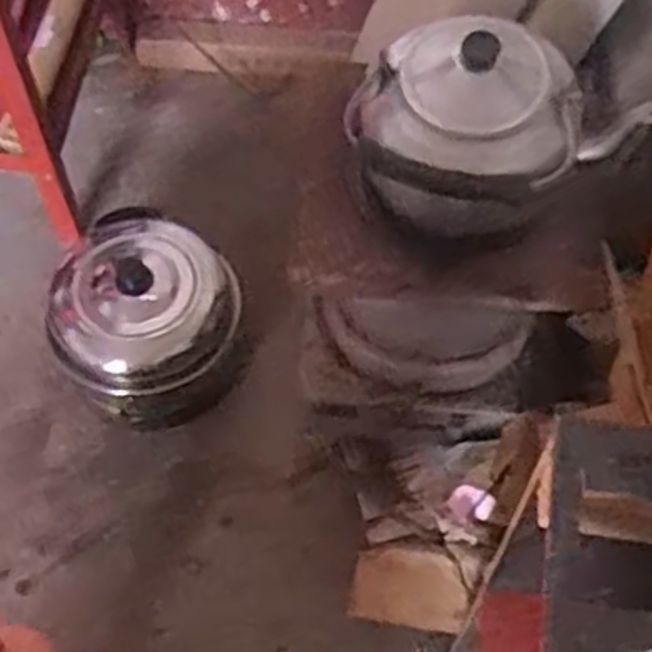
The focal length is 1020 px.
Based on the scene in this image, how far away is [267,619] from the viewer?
55.28 inches

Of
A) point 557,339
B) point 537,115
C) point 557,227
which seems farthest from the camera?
point 557,339

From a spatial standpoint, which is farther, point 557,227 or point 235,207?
point 235,207

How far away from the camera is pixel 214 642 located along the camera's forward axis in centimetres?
139.7

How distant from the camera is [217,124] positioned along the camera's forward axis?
1809 millimetres

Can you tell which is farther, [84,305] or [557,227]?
[84,305]

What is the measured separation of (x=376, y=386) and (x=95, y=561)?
0.489 metres

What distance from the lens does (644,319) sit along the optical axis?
40.61 inches

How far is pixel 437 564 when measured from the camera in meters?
1.303

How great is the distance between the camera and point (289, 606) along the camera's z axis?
141.0cm

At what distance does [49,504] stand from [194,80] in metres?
0.806

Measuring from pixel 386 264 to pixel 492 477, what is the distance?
0.368m

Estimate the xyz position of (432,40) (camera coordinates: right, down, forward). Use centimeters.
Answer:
(10.5, -28.3, 102.4)

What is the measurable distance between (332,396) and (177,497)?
0.978 feet

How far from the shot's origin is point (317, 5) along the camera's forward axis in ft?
5.606

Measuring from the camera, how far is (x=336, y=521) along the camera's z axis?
4.734 ft

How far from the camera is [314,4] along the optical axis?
170.4cm

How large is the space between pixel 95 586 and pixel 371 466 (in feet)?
1.416

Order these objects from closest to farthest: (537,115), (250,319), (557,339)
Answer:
(537,115), (557,339), (250,319)

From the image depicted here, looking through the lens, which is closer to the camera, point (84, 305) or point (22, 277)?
point (84, 305)

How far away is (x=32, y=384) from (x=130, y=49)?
63.6 cm

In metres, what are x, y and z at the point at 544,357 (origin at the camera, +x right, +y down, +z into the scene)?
(0.277, 0.041, 1.323)

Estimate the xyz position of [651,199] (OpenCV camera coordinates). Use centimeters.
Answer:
(35.6, -13.9, 115.5)
